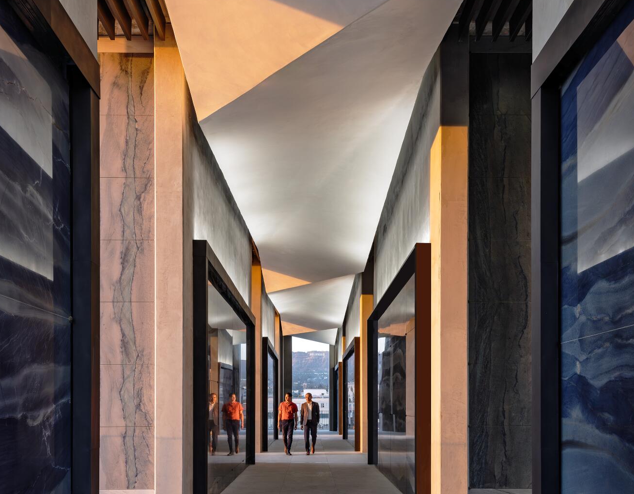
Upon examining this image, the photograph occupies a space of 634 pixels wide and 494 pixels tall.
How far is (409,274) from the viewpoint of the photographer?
477 inches

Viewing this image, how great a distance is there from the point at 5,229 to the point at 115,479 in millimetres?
7139

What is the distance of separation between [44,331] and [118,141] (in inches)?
261

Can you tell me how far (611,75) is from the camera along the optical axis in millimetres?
4474

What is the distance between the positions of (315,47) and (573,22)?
4452 mm

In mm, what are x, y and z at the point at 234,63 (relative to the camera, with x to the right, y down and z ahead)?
(-934, -2084, 9559)

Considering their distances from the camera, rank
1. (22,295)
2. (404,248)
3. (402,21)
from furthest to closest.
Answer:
1. (404,248)
2. (402,21)
3. (22,295)

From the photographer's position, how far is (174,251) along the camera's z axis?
10.3 meters

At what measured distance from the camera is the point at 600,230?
461cm

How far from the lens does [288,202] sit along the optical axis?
17161 millimetres

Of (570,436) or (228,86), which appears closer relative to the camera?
(570,436)

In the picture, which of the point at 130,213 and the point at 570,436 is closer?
the point at 570,436

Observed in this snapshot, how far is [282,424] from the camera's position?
23980 millimetres

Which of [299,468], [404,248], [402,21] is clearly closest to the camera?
[402,21]

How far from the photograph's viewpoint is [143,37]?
10.9 meters

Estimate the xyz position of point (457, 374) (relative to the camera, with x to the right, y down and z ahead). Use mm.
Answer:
(1658, 1502, 9938)

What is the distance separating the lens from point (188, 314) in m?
10.6

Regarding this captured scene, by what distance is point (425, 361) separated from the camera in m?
10.7

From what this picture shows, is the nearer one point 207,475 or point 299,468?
point 207,475

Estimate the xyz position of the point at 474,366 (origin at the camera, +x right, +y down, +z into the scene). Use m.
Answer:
(2.02, 1.54, 10.79)

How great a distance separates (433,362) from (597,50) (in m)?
6.21

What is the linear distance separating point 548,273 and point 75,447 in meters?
3.19

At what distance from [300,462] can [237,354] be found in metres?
4.88
